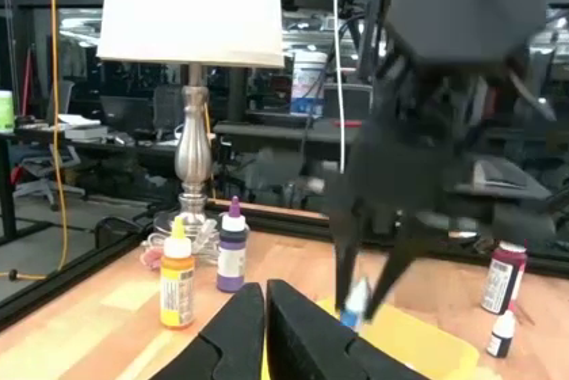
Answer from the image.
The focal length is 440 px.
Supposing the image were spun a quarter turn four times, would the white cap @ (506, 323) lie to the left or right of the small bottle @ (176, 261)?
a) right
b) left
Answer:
a)
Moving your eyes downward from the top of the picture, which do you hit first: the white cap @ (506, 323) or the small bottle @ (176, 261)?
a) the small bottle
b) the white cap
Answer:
a)
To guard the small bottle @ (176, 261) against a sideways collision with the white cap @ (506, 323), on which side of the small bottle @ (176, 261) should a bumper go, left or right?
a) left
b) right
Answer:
b)
